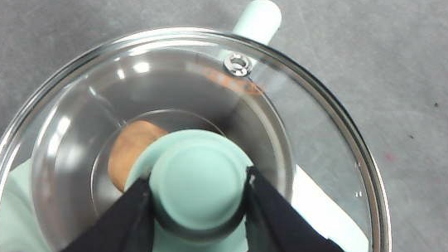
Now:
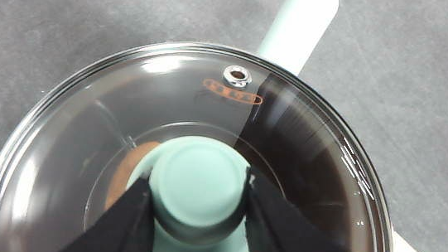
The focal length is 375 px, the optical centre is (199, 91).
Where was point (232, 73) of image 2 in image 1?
moved
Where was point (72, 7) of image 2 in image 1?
[80, 18]
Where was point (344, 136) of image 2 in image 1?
moved
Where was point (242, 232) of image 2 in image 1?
moved
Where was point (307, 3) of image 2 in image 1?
[260, 19]
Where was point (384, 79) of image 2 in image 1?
[334, 81]
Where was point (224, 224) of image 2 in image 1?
moved
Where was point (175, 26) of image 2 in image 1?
hidden
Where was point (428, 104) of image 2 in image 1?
[369, 101]
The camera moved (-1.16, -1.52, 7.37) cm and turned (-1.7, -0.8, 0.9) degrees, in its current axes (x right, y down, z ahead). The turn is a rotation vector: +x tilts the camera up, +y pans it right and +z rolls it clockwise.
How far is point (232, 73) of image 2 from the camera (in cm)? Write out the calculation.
Match in image 1: it moved, so can't triangulate
Depth by eye ≈ 17.7 cm
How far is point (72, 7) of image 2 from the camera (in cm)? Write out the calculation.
Match in image 1: (80, 18)
Lens distortion: small
Without the rotation = (80, 18) rotated by (1.7, 0.8, -0.9) degrees = (84, 9)
Disparity in x = 84 - 72 = 12 px
Pixels from centre = 84 - 199 = -115 px
Depth = (focal length · move right - pixels from centre · move ahead) / disparity = (375 · (-1.16) - (-115) · 7.37) / 12 = (-435 - (-847.55)) / 12 = 412.55 / 12 = 34.4 cm
